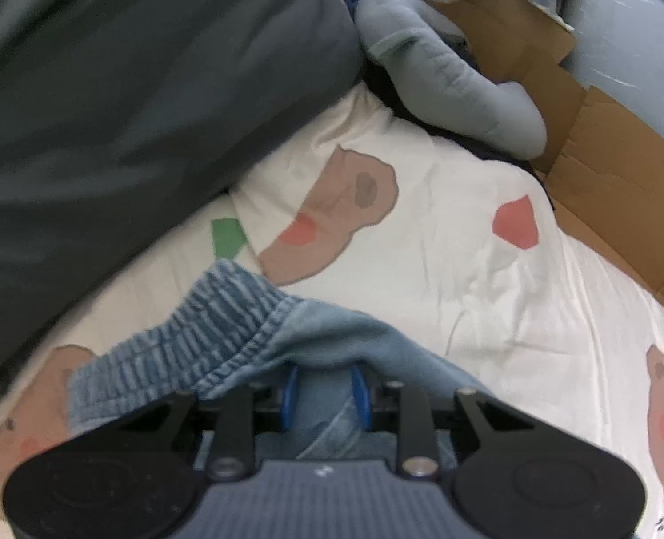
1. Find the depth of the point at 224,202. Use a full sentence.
Relative to the camera, the point at 224,202 sits at a depth of 31.1 centimeters.
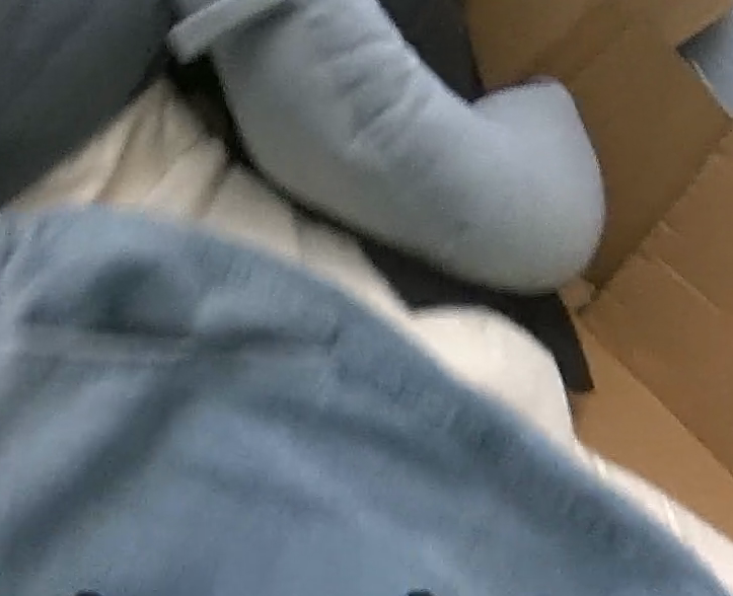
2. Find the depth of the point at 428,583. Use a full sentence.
Relative to the camera, the point at 428,583 sits at a depth of 27.5 centimeters.
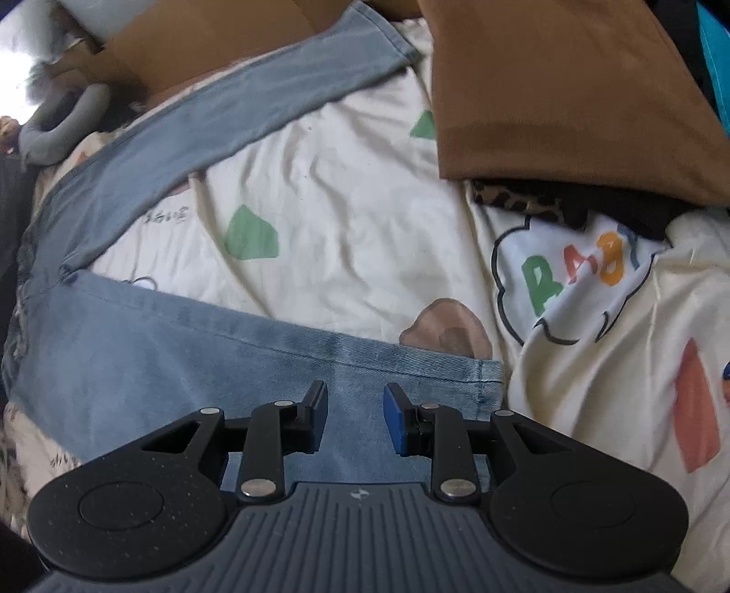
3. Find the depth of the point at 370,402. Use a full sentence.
Relative to the camera, the point at 370,402 sits at a depth of 24.3 centimeters.
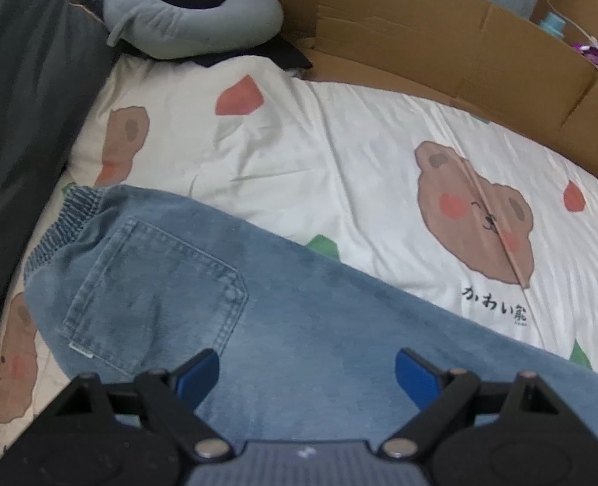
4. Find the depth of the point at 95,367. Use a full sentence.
Relative to the camera, the point at 95,367 sits at a depth of 24.3 centimeters.
